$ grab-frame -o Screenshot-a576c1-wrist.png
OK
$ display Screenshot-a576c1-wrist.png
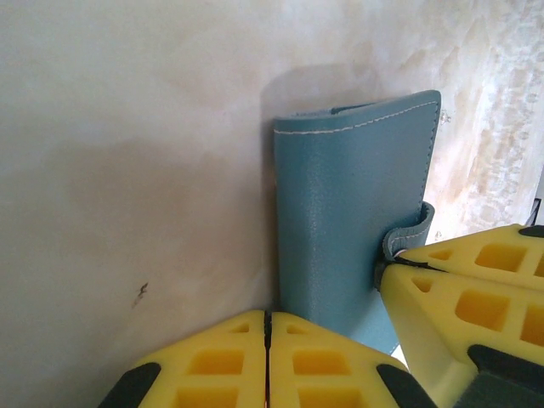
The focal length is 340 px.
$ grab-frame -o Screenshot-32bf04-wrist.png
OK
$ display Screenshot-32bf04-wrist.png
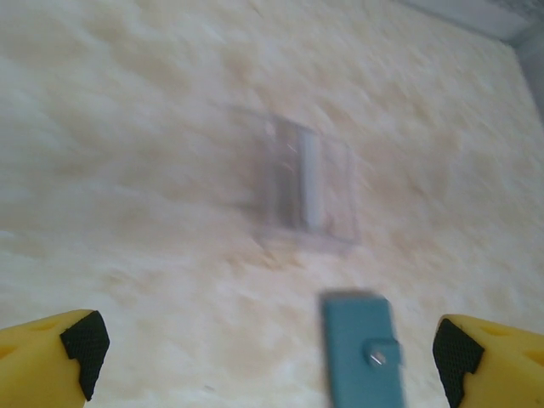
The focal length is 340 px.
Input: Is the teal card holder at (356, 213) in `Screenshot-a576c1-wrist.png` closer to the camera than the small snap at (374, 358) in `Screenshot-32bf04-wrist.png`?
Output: Yes.
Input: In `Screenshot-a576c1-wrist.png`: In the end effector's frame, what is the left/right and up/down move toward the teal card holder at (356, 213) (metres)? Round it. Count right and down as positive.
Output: +0.02, -0.03
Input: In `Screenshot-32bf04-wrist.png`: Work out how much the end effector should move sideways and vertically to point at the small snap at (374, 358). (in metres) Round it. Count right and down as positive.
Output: +0.10, +0.19
